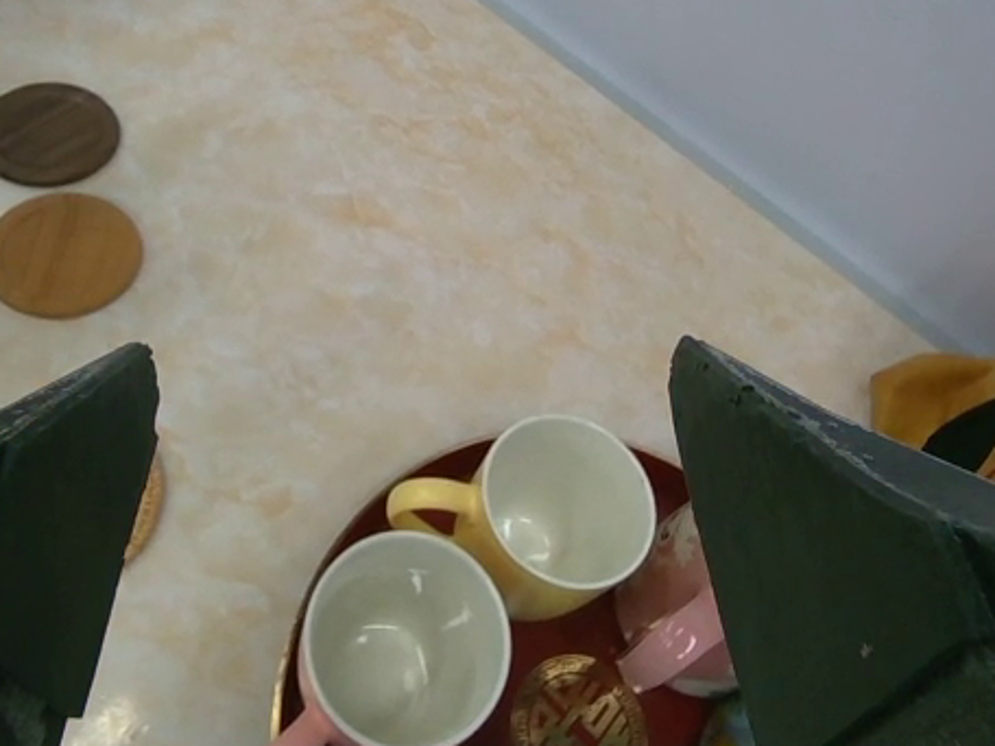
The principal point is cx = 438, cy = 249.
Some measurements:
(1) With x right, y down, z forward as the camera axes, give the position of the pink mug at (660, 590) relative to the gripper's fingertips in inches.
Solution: (4.2, 5.5, 9.8)
